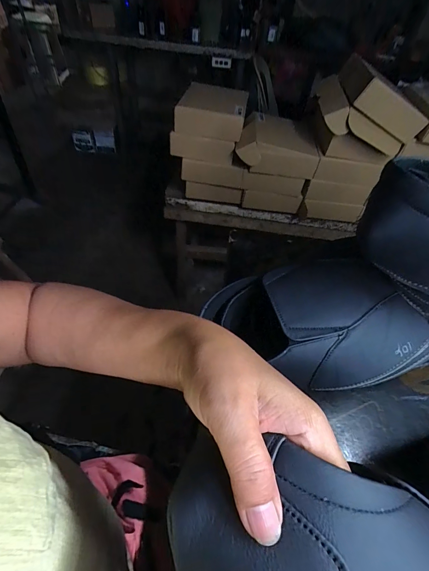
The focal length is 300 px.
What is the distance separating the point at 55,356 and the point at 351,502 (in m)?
0.26

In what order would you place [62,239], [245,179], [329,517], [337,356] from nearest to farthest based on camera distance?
[329,517] → [337,356] → [245,179] → [62,239]

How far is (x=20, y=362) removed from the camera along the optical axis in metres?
0.30

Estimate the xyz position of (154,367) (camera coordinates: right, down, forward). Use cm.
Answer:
(-4.4, 6.0, 22.0)

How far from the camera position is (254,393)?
15.8 centimetres

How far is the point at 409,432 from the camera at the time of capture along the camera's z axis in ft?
1.23

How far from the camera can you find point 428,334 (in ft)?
1.04

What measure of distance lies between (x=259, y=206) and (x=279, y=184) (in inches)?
4.21

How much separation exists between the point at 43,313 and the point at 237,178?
2.712ft

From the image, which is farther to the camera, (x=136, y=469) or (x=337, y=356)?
(x=136, y=469)

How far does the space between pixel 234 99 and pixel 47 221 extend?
1209 millimetres

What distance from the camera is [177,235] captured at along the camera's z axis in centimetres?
125.7

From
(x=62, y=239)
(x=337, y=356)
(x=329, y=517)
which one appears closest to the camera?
(x=329, y=517)

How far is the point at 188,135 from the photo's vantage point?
2.906 feet

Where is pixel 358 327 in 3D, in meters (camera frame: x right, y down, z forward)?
(0.150, 0.044, 0.311)

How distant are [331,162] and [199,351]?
2.981ft

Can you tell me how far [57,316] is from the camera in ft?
0.85

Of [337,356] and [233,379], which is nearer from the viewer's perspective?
[233,379]

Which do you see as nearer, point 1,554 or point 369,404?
point 1,554

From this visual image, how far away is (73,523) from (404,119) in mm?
1048

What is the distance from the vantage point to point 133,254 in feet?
5.11

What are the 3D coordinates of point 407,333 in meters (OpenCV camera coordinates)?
(0.204, 0.050, 0.316)

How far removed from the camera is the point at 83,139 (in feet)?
6.34
